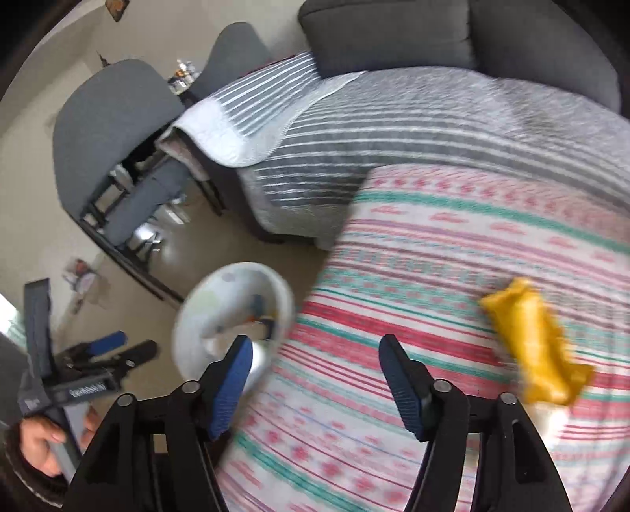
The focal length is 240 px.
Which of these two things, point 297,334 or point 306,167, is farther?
point 306,167

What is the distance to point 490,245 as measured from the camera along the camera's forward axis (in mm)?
195

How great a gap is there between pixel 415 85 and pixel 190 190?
1803 millimetres

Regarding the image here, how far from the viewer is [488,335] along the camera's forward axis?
157 millimetres

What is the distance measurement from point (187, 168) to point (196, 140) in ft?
0.626

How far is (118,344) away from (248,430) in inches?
7.76

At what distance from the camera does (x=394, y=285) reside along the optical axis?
216 mm

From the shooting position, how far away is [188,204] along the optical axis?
58.29 inches

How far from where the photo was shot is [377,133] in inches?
12.39

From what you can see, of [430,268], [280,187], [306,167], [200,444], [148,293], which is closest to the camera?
[200,444]

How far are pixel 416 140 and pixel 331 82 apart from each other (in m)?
0.482

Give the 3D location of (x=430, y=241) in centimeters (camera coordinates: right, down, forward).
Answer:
(11.5, -3.7, 22.7)

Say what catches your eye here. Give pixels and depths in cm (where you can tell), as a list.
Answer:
- bin [189,312]: 33.2 cm
- yellow wrapper [536,346]

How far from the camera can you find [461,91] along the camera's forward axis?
0.976 feet

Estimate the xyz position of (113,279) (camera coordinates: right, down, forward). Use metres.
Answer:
(-1.567, 0.019, 1.395)

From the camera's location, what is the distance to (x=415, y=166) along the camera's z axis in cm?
28.1

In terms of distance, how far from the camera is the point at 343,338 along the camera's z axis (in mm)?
207

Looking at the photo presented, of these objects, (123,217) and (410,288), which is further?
(123,217)
